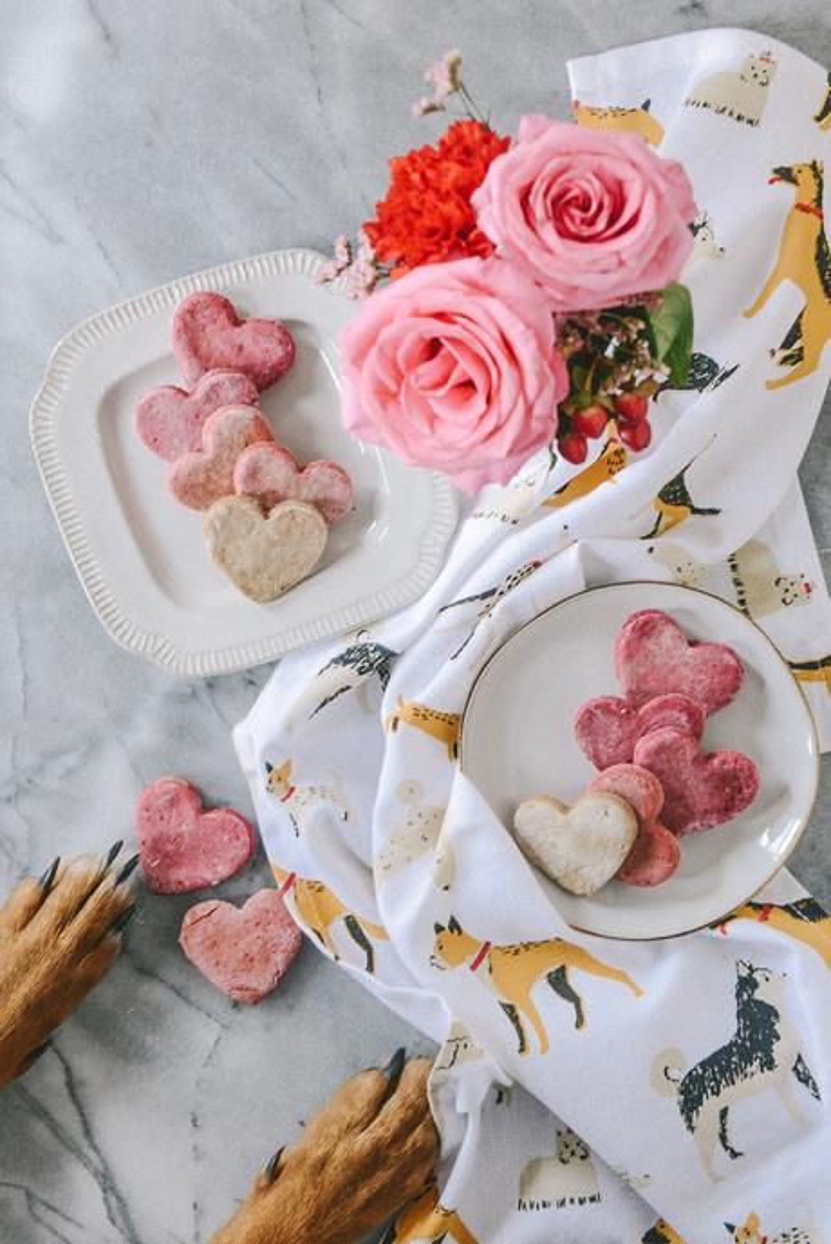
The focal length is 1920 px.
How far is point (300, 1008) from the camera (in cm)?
98.0
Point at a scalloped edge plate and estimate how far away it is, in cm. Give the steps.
Pixel: (168, 538)
Endpoints: (64, 340), (374, 618)
Span in the image = sqrt((374 - 64)^2 + (618 - 340)^2) = 416 px
True span: about 20.7 cm
Depth = focal length * true span / span in the image = 1920 * 20.7 / 416 = 95.5 cm
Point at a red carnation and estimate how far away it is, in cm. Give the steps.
Pixel: (434, 199)
Endpoints: (392, 275), (483, 125)
Span in the image = sqrt((483 - 392)^2 + (275 - 125)^2) = 175 px
True span: about 6.7 cm
Depth = focal length * true span / span in the image = 1920 * 6.7 / 175 = 73.5 cm
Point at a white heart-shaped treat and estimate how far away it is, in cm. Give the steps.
Pixel: (264, 544)
Endpoints: (205, 535), (322, 553)
Span in the image = sqrt((322 - 205)^2 + (553 - 535)^2) = 118 px
True span: about 5.7 cm
Depth = focal length * true span / span in the image = 1920 * 5.7 / 118 = 92.7 cm
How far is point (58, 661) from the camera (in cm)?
99.7
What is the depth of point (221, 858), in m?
0.98
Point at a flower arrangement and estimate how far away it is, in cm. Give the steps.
Pixel: (513, 293)
Endpoints: (409, 459), (615, 134)
Span in the image = sqrt((615 - 409)^2 + (459 - 134)^2) = 385 px
True span: about 14.5 cm
Depth = focal length * true span / span in the image = 1920 * 14.5 / 385 = 72.3 cm
